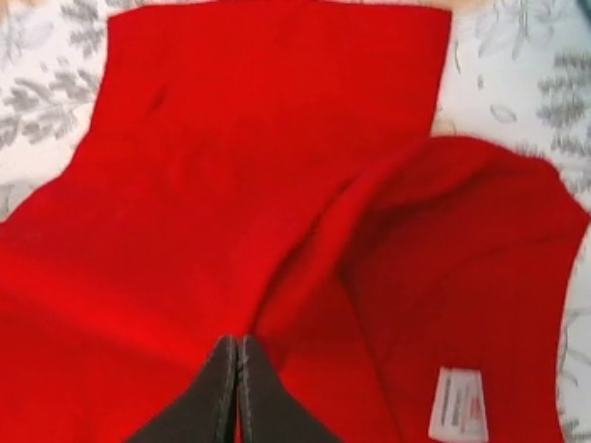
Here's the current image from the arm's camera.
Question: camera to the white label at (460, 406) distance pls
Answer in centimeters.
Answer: 24.1 centimetres.

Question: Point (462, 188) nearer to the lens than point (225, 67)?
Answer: Yes.

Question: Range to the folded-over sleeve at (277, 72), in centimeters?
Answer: 29.3 centimetres.

